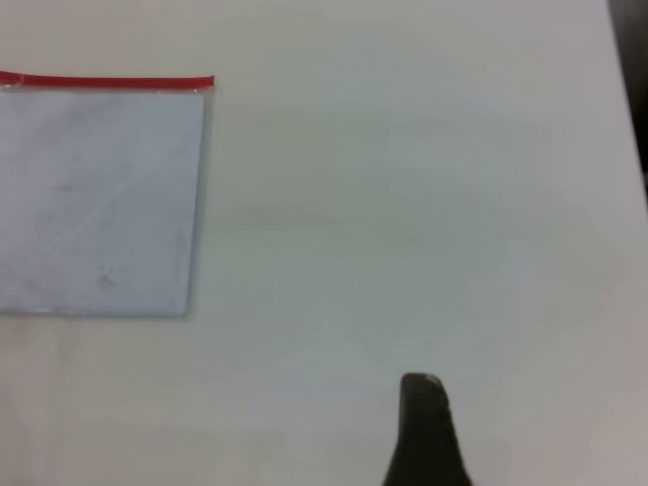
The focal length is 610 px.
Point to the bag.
(91,203)
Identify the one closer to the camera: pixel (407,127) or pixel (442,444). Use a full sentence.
Of pixel (407,127) and pixel (442,444), nearest the camera position is pixel (442,444).
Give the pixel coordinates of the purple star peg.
I don't see the purple star peg anywhere in the frame.
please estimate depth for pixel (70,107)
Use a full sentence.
The depth of pixel (70,107) is 23.1 inches.
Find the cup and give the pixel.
I can't tell, because I don't see any cup.
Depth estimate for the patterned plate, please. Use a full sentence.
I don't see a patterned plate.
